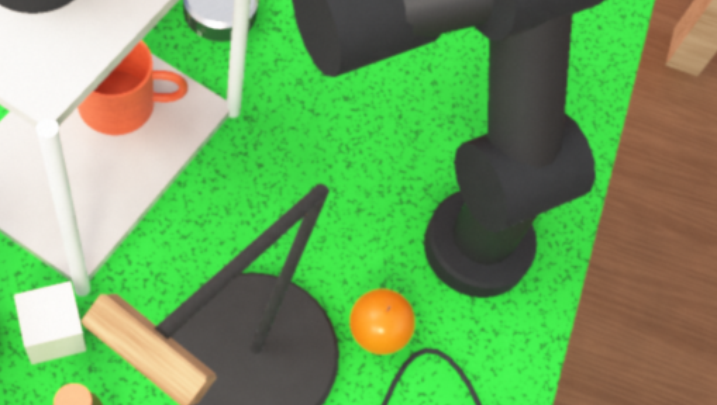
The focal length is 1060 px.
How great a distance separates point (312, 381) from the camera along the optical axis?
3.351 ft

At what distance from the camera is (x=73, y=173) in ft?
3.569

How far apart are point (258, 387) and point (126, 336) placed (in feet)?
1.144

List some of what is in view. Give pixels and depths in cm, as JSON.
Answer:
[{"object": "cube", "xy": [50, 322], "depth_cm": 97.3}, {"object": "mug", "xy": [134, 103], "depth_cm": 107.4}]

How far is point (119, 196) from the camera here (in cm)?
108.4

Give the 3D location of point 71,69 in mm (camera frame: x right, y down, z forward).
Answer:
(-218, -101, 793)

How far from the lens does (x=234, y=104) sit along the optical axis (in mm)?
1138

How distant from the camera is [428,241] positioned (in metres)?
1.097

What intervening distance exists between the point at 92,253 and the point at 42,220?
63 millimetres

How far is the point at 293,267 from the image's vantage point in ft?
2.976

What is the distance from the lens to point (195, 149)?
3.679 feet

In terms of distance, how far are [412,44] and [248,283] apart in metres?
0.330

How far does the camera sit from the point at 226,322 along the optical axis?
1.035m

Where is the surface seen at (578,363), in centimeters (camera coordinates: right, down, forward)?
(39.1, 28.8, 191.8)
